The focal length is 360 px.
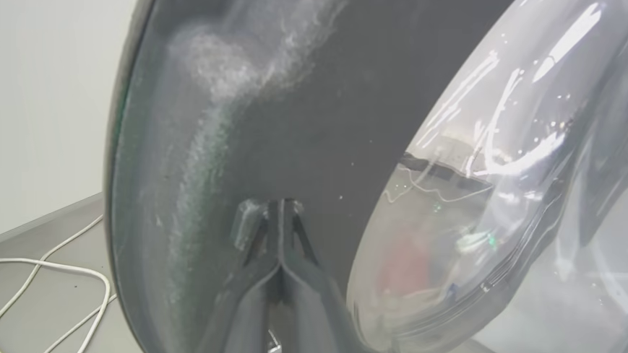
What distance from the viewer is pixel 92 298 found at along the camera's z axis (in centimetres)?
67.7

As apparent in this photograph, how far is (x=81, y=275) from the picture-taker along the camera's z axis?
0.72m

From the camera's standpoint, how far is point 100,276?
2.370ft

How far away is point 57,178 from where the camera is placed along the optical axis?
2.483 ft

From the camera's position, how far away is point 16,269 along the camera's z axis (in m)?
0.72
